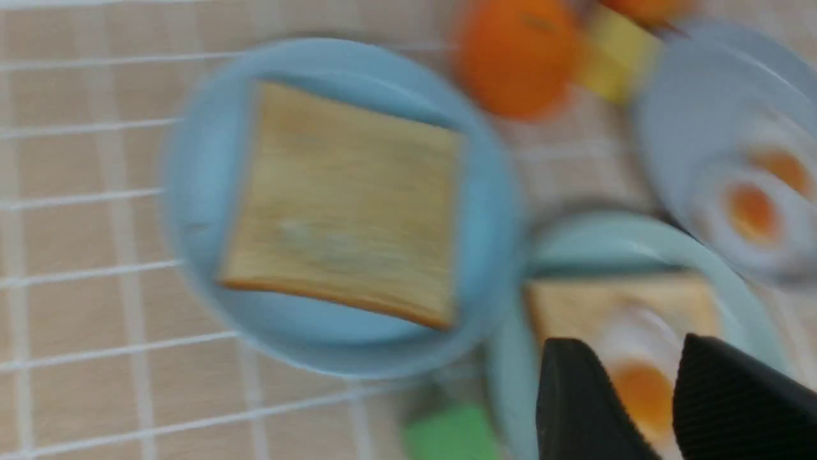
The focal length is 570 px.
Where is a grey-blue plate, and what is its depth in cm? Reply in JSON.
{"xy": [333, 339], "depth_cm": 29.0}
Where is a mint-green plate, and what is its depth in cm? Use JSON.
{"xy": [602, 240], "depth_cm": 35.1}
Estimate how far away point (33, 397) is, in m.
0.255
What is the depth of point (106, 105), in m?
0.306
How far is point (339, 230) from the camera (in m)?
0.293
